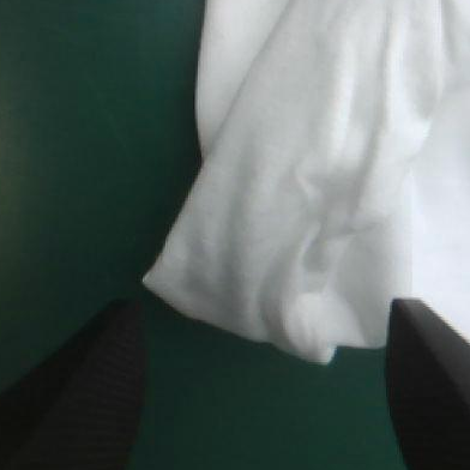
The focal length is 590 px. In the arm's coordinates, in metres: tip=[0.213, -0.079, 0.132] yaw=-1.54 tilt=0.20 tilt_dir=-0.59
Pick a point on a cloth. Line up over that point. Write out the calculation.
Cloth: pixel (426, 127)
Spot straight below the gripper: (254, 278)
Error right in the image ≈ 0.041 m
Error up in the image ≈ 0.039 m
Image right, in the arm's axes = (cos(yaw), sin(yaw)) = (cos(-1.54), sin(-1.54)) = (0.031, -1.000)
Image up, in the arm's axes = (-sin(yaw), cos(yaw)) = (1.000, 0.031)
Move = error right × image right + error up × image up = 0.041 × (0.031, -1.000) + 0.039 × (1.000, 0.031) = (0.040, -0.040) m
New position = tip + move = (0.213, -0.079) + (0.040, -0.040) = (0.253, -0.119) m
Distance to move = √(0.040² + (-0.040)²) = 0.057 m
Lined up to begin with (within 0.02 m)? 0.057 ≥ 0.02, so no
